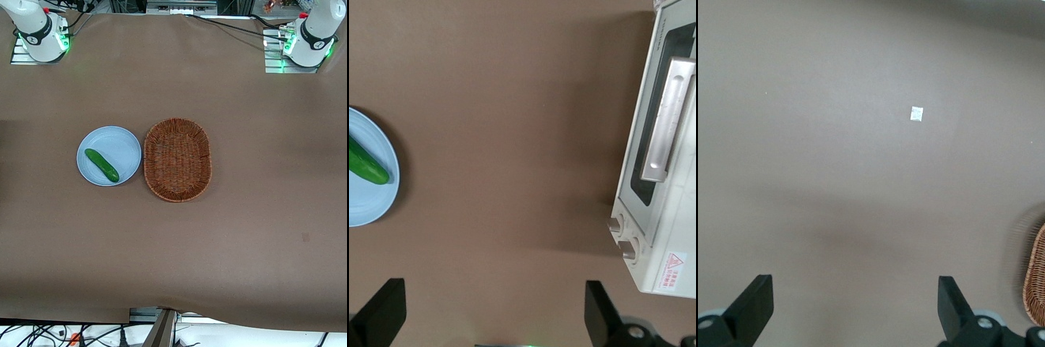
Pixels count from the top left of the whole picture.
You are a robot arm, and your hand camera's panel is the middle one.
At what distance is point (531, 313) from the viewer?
0.64 meters

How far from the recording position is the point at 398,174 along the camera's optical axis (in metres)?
0.53

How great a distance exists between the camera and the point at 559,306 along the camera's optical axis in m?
0.63

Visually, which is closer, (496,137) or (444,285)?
(496,137)

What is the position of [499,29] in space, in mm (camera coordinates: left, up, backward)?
(36, 223, -472)

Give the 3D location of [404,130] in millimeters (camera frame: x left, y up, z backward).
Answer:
(203, 74, -522)

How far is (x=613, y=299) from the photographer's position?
0.63m

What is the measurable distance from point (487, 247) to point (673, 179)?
37.7 centimetres

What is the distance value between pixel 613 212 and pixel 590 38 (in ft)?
0.94

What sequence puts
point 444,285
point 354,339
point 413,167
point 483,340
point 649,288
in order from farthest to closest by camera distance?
point 483,340, point 444,285, point 413,167, point 649,288, point 354,339

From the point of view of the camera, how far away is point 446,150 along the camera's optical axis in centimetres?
53.3

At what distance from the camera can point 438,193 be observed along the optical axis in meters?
0.56

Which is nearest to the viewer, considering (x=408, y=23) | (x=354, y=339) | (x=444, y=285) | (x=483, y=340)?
(x=354, y=339)

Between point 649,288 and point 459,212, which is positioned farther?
point 459,212

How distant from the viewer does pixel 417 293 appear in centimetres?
62.9

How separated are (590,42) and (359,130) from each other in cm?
40.7

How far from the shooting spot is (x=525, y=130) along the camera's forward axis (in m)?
0.52

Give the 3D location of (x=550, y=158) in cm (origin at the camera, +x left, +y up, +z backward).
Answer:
(-4.8, 2.6, -53.6)

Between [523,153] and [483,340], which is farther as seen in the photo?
[483,340]

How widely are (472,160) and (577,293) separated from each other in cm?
34.4

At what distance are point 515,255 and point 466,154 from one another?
22.1 cm

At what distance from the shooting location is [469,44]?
479 millimetres

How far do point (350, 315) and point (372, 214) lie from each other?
27.5 cm
